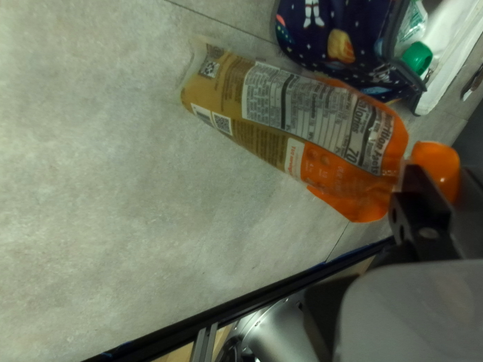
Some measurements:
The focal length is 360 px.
The estimated width of the orange pouch at (x=329, y=135) is 5 cm.
